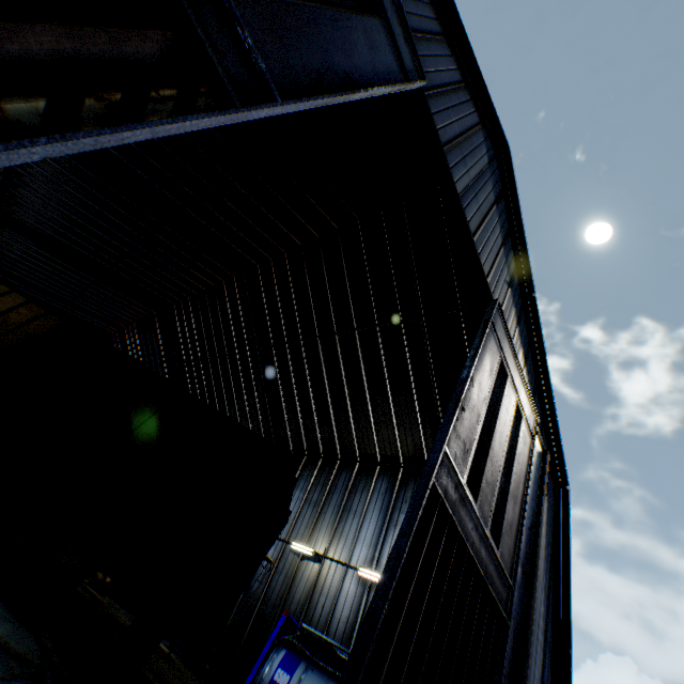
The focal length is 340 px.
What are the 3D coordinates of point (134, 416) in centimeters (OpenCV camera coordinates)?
(-485, 173, 798)

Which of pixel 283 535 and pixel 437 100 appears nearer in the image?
pixel 437 100

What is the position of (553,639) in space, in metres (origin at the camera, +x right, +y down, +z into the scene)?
(6.19, 8.72, 10.02)

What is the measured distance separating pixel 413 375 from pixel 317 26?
13.7m

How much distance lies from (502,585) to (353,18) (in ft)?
37.0

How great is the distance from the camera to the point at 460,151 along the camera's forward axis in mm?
9578

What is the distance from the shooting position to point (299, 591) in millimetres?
16078

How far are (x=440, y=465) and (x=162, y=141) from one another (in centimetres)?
1839

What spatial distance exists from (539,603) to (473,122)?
574 inches

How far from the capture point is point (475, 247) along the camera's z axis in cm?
924

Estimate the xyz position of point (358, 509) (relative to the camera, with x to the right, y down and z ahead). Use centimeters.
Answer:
(84, 848, 1734)

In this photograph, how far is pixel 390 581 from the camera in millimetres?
4488

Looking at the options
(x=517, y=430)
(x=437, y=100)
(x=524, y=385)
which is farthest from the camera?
(x=524, y=385)

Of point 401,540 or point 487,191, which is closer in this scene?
point 401,540

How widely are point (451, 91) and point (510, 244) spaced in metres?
5.47

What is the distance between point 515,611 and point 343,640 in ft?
28.7

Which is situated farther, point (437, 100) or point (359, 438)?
point (359, 438)

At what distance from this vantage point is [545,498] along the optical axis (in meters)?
11.6

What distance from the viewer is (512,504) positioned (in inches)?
335

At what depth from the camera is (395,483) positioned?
1702 cm

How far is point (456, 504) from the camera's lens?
20.5 ft

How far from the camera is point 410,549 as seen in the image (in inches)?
200

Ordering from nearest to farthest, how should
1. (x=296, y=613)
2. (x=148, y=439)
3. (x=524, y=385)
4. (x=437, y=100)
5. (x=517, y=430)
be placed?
(x=148, y=439), (x=437, y=100), (x=517, y=430), (x=524, y=385), (x=296, y=613)
